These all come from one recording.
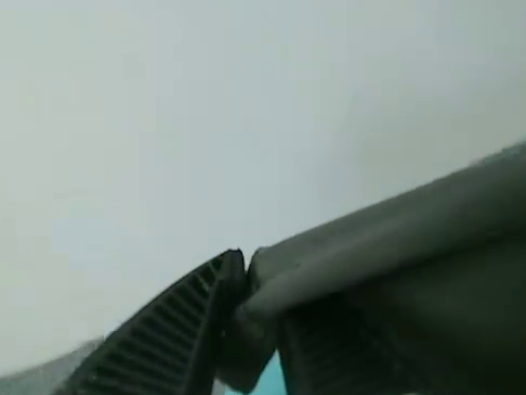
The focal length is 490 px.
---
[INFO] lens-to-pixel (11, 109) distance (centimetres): 44.3
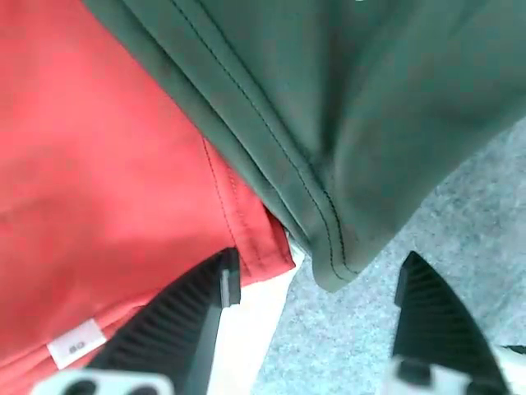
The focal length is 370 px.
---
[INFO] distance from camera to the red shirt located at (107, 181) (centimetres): 14.8
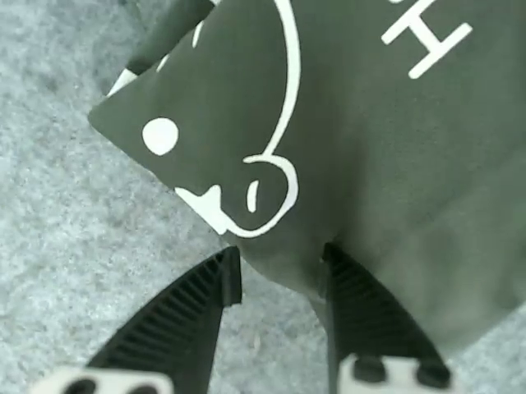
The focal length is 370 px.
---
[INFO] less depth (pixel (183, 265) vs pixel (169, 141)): pixel (169, 141)
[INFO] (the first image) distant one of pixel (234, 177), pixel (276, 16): pixel (234, 177)
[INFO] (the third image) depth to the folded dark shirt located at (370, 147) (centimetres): 11.9
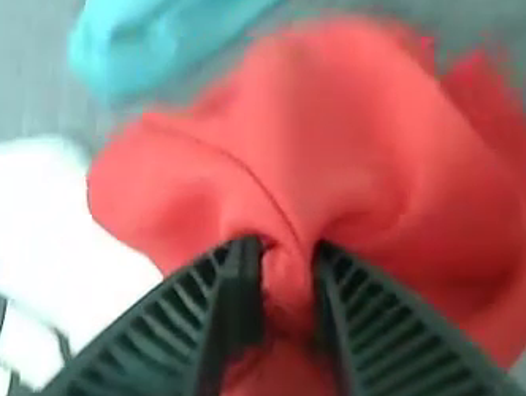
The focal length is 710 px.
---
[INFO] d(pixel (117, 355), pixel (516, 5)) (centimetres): 27.7
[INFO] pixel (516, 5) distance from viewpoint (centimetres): 31.7
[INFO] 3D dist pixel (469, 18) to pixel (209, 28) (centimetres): 12.2
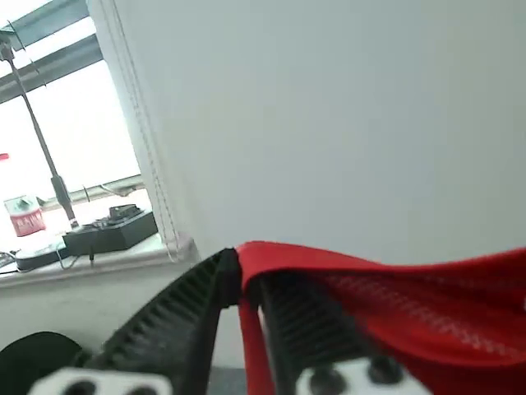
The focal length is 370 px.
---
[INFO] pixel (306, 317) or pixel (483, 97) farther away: pixel (483, 97)
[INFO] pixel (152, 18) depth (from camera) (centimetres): 55.6
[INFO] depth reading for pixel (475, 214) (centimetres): 52.2
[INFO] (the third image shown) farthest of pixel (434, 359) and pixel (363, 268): pixel (363, 268)
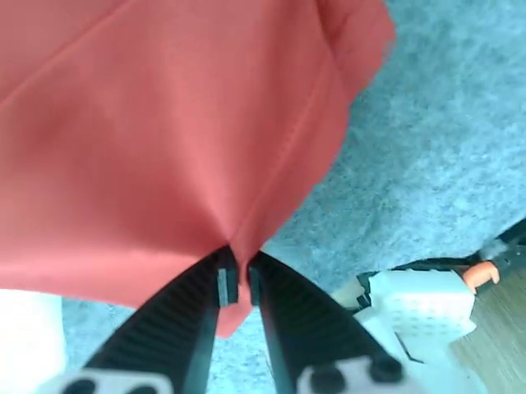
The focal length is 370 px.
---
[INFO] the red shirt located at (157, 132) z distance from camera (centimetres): 10.8
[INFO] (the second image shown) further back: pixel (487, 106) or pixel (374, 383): pixel (374, 383)
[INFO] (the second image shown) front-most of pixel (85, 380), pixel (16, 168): pixel (85, 380)
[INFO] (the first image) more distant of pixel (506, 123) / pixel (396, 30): pixel (506, 123)
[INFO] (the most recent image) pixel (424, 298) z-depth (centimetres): 18.7
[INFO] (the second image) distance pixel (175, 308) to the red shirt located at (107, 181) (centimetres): 7.1
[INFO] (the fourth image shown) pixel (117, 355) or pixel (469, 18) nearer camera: pixel (117, 355)
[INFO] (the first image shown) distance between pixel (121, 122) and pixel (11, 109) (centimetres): 9.4
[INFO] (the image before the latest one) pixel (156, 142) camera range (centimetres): 61.0
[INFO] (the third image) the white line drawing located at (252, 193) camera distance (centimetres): 13.1
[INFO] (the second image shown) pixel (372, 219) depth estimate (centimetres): 16.2
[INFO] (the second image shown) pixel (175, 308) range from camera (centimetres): 10.0
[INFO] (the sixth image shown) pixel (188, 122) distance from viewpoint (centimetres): 10.7
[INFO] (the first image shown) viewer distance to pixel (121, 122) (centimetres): 46.1
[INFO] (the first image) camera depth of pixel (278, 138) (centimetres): 49.6
